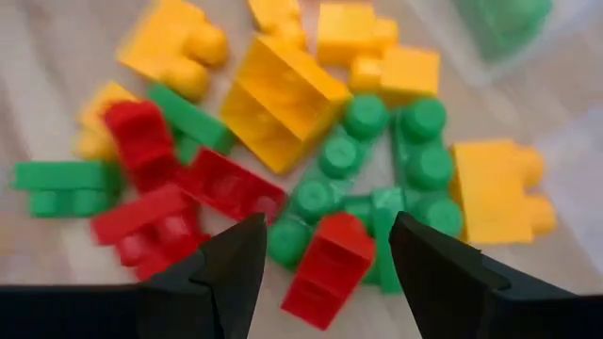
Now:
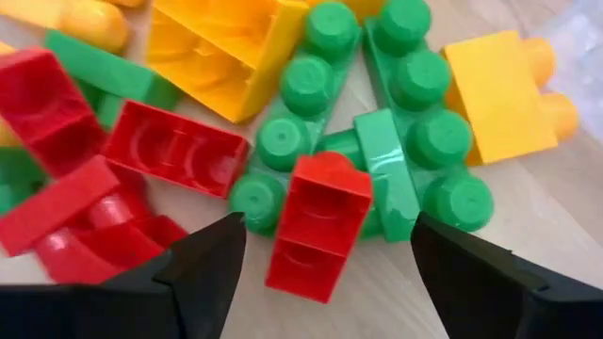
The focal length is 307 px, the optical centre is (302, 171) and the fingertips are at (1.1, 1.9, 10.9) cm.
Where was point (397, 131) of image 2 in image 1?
[404, 205]
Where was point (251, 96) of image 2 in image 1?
[294, 158]
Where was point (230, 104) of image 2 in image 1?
[277, 159]
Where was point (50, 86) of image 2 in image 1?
[151, 128]
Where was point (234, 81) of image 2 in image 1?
[282, 141]
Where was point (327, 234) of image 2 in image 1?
[335, 279]
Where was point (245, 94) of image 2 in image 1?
[290, 155]
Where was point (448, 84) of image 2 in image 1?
[451, 177]
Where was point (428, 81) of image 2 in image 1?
[434, 172]
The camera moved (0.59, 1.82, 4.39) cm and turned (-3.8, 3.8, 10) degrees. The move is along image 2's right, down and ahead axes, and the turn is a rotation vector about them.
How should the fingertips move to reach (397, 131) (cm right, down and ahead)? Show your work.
Same point in image 1: (404, 205)
Lens distortion: small
With the camera's turn undone = (404, 205) rotated by (3.8, -3.8, -10) degrees = (384, 168)
Shift in y = 168 - 131 = 37 px
Pixels from centre = 168 - 171 = -3 px
Depth = (focal length × move down - pixels from centre × move ahead) / shift = (307 × 1.82 - (-3) × 4.39) / 37 = (558.74 - (-13.17)) / 37 = 571.91 / 37 = 15.5 cm
Right of the camera = (x - centre x) × depth / focal length = (397 - 302) × 15.5 / 307 = 4.8 cm
Down from the camera = (y - centre y) × depth / focal length = (131 - 171) × 15.5 / 307 = -2.0 cm
Offset = (right, down, depth) - fingertips = (4.8, -2.0, 15.5) - (1.1, 1.9, 10.9) = (3.7, -3.9, 4.6) cm
If I closed now, would that point be between the fingertips? no
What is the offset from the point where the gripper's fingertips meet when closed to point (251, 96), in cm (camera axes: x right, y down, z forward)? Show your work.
Same point in image 1: (294, 158)
Lens distortion: small
With the camera's turn undone = (294, 158) rotated by (3.8, -3.8, -10) degrees = (270, 141)
Shift in y = 141 - 96 = 45 px
Pixels from centre = 141 - 171 = -30 px
Depth = (focal length × move down - pixels from centre × move ahead) / shift = (307 × 1.82 - (-30) × 4.39) / 45 = (558.74 - (-131.7)) / 45 = 690.44 / 45 = 15.3 cm
Right of the camera = (x - centre x) × depth / focal length = (251 - 302) × 15.3 / 307 = -2.5 cm
Down from the camera = (y - centre y) × depth / focal length = (96 - 171) × 15.3 / 307 = -3.7 cm
Offset = (right, down, depth) - fingertips = (-2.5, -3.7, 15.3) - (1.1, 1.9, 10.9) = (-3.6, -5.6, 4.4) cm
If I closed now, would that point be between the fingertips? no
